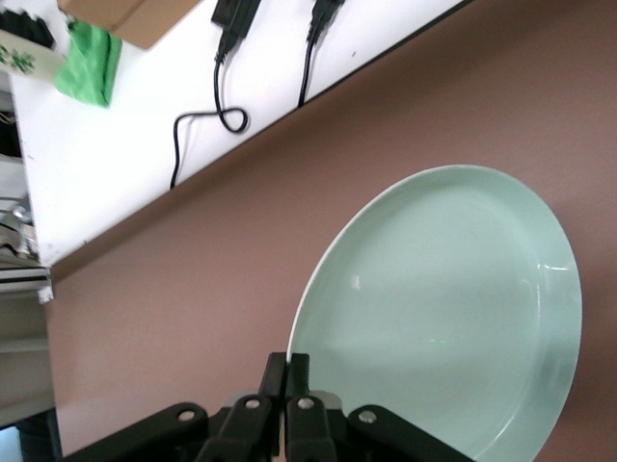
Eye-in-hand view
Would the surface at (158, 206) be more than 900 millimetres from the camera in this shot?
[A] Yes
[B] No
[B]
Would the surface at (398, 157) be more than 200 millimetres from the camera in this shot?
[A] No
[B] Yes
[B]
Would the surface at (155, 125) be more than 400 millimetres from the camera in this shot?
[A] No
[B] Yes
[B]
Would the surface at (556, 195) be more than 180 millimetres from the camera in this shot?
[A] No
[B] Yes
[B]
